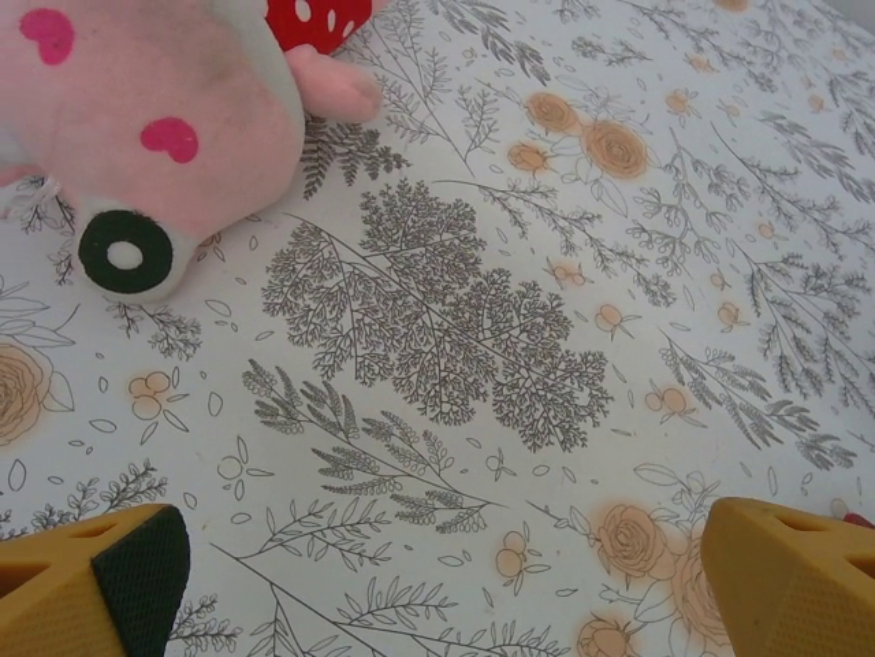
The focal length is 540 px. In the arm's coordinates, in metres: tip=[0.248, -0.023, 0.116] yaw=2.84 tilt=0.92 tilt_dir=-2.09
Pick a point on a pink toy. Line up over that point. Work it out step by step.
Pink toy: at (159, 108)
Going straight down, the gripper lands at: (361, 559)
Error right in the picture ≈ -0.075 m
Error up in the picture ≈ 0.119 m
Picture right, in the arm's axes = (cos(yaw), sin(yaw)) = (cos(2.84), sin(2.84)) = (-0.955, 0.297)
Picture up, in the arm's axes = (-sin(yaw), cos(yaw)) = (-0.297, -0.955)
Move = error right × picture right + error up × picture up = -0.075 × (-0.955, 0.297) + 0.119 × (-0.297, -0.955) = (0.036, -0.136) m
New position = tip + move = (0.248, -0.023) + (0.036, -0.136) = (0.284, -0.159) m
Distance to move = √(0.036² + (-0.136)²) = 0.141 m
Lined up before the move (within 0.02 m)? 0.141 ≥ 0.02, so no
